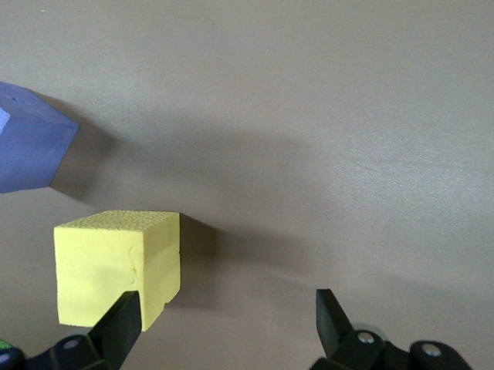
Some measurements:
Distance from the end of the fingers to the block at (x=110, y=252), please.
74mm away.
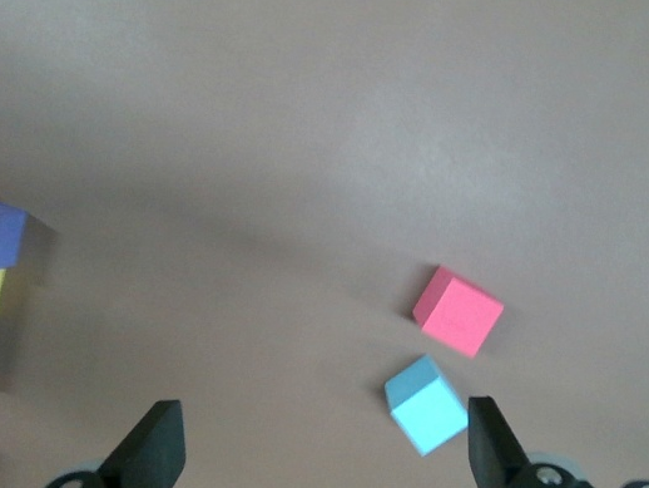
Distance from the end of the fingers to the pink block at (x=457, y=314), please.
316mm away.
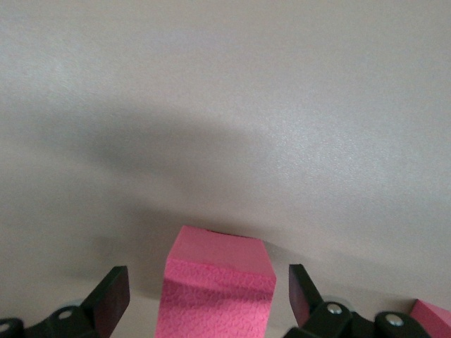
Distance from the end of the fingers to the pink block at (x=220, y=284), please.
22mm away.
